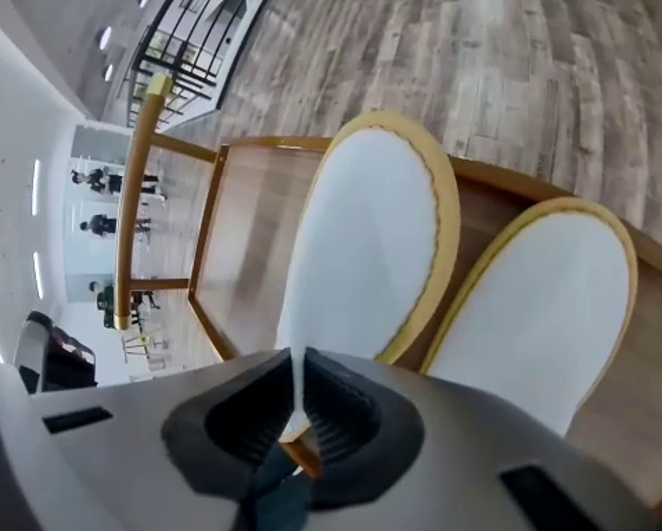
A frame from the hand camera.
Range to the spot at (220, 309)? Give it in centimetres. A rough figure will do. 28
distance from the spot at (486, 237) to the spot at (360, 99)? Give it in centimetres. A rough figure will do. 108
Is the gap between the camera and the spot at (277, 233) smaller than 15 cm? no
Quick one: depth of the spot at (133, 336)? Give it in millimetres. 3477
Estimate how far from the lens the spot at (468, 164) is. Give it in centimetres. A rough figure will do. 11
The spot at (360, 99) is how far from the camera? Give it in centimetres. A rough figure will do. 85
